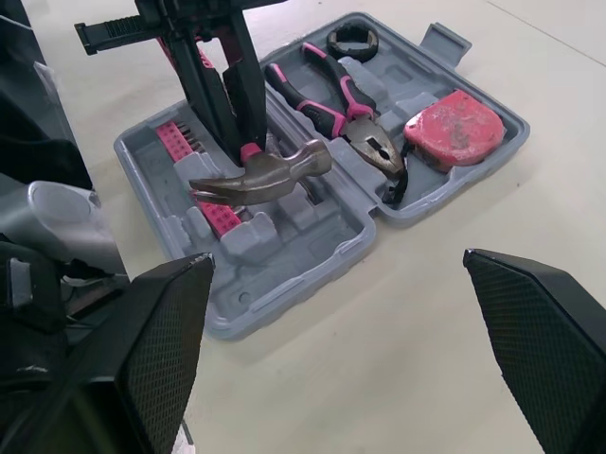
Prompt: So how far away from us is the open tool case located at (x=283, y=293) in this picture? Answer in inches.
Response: Somewhere near 8.4 in.

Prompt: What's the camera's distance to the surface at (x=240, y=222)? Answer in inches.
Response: The surface at (x=240, y=222) sits about 9.7 in away.

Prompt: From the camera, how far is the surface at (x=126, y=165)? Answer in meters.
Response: It's 0.279 m away.

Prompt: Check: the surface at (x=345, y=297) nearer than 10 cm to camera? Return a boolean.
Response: false

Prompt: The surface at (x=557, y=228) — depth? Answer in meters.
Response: Estimated at 0.235 m.

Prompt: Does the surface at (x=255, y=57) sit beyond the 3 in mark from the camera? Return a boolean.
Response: true

